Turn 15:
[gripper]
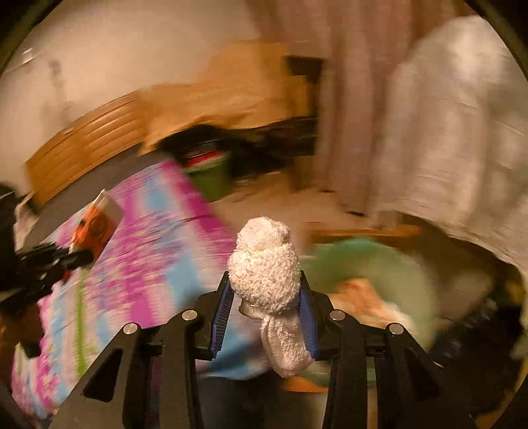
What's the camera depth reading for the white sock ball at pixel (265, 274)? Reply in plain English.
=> The white sock ball at pixel (265, 274) appears at a camera distance of 104 mm.
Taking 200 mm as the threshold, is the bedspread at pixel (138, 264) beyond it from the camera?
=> yes
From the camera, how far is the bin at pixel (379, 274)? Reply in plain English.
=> Relative to the camera, the bin at pixel (379, 274) sits at a depth of 372 mm.
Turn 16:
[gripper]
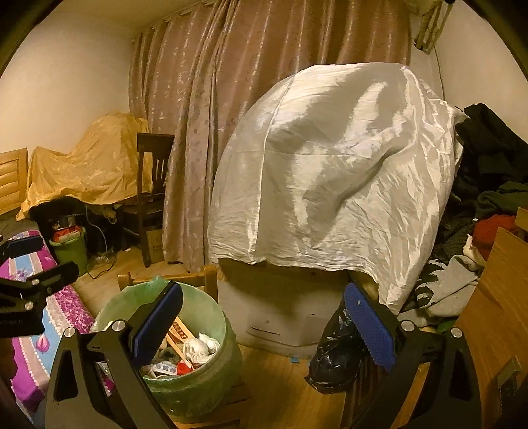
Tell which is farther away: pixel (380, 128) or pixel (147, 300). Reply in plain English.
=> Between pixel (380, 128) and pixel (147, 300), the one lying at greater depth is pixel (380, 128).
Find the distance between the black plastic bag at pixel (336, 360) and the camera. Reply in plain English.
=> As far as I can tell, the black plastic bag at pixel (336, 360) is 538 mm from the camera.
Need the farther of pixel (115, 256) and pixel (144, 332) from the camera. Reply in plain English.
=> Of pixel (115, 256) and pixel (144, 332), the more distant from the viewpoint is pixel (115, 256).
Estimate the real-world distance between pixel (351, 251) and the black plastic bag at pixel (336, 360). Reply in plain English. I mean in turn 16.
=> The distance of pixel (351, 251) from the black plastic bag at pixel (336, 360) is about 377 mm.
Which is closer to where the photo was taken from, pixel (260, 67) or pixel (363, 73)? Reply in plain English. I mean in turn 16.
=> Weighing pixel (260, 67) against pixel (363, 73) for camera distance, the nearer is pixel (363, 73).
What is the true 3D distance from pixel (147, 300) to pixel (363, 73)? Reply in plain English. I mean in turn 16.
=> The straight-line distance between pixel (147, 300) and pixel (363, 73) is 964 mm.
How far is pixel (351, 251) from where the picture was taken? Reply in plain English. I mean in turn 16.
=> Pixel (351, 251) is at a depth of 549 mm.
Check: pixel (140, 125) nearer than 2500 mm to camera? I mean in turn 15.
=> yes
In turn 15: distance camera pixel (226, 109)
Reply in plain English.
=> Pixel (226, 109) has a depth from the camera of 1305 mm.
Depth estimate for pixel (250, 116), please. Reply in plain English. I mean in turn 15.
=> Pixel (250, 116) appears at a camera distance of 1324 mm.
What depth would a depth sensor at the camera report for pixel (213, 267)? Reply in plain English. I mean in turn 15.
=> The picture puts pixel (213, 267) at a depth of 386 mm.
